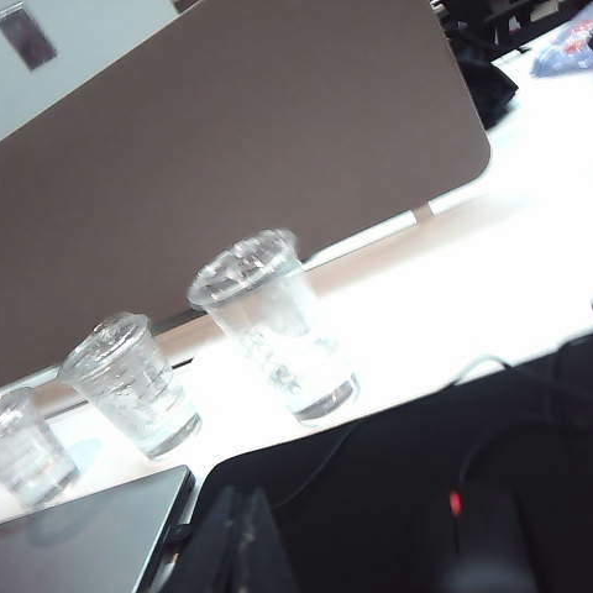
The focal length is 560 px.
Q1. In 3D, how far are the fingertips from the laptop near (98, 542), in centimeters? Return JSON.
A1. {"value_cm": 40.7}

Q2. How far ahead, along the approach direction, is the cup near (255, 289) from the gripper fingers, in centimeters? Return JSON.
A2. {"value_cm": 27.6}

